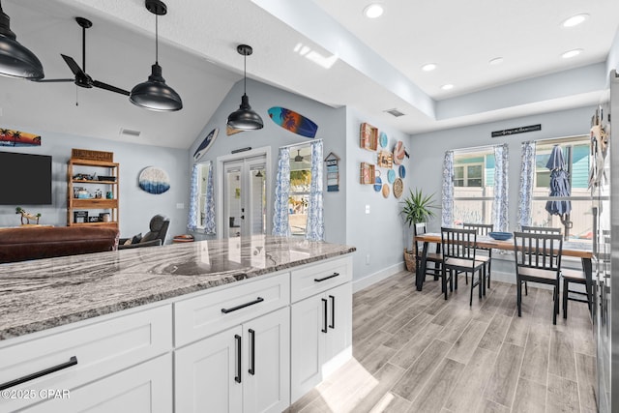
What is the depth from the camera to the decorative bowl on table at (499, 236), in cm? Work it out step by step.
Edges: (489, 235), (512, 235)
True size across the line of sight ≈ 30.5 cm
Size in pixels = 512 − 489 = 23 px
Focal length ≈ 290 px
Depth = focal length × true size / size in pixels = 290 × 30.5 / 23 = 384.6 cm
